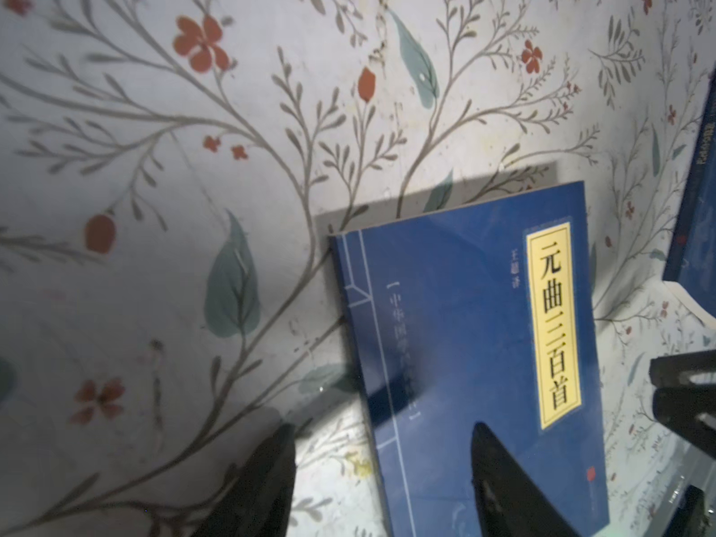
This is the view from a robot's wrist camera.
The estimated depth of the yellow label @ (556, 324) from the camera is 13 centimeters.
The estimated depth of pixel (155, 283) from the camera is 8 centimeters.
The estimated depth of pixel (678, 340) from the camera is 24 centimeters.
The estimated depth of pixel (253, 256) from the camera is 9 centimeters.
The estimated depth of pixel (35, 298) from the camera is 7 centimeters.
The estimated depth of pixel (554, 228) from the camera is 12 centimeters.
